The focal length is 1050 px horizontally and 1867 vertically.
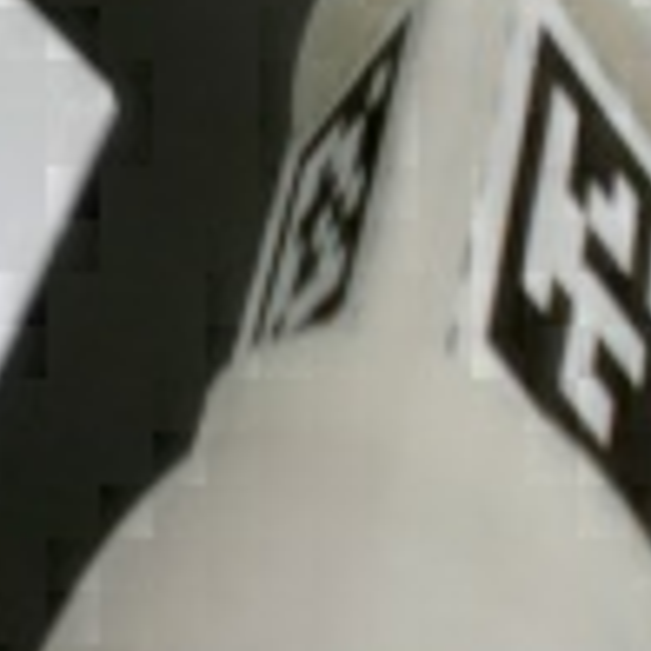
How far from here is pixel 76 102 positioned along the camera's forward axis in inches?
8.94

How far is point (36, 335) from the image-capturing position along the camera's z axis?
0.22m

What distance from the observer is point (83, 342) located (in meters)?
0.22

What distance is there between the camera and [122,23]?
0.23 m

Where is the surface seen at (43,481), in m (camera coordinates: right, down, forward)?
(-0.057, 0.018, 0.210)

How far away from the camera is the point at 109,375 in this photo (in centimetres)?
21.4

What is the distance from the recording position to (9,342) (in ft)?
0.71

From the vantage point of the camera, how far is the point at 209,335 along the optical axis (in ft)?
0.70

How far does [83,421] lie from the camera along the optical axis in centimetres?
21.3

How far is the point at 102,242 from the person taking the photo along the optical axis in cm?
22.0
